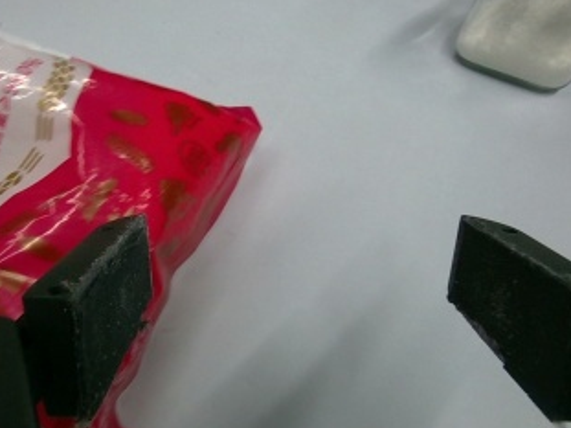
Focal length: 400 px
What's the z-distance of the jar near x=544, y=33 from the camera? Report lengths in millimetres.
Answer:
The camera is 234 mm from the jar near x=544, y=33.
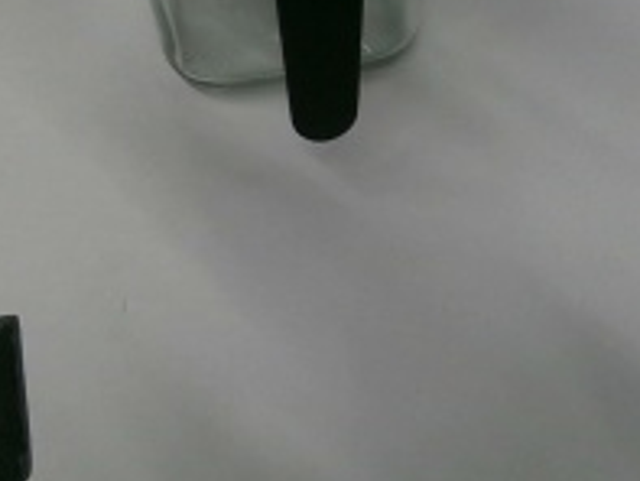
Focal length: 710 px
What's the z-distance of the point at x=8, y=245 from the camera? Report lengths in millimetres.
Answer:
The camera is 173 mm from the point at x=8, y=245.
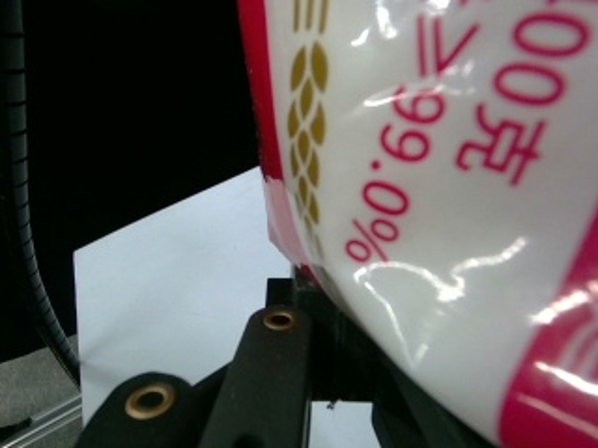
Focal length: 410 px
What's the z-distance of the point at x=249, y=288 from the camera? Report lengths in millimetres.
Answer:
The camera is 298 mm from the point at x=249, y=288.
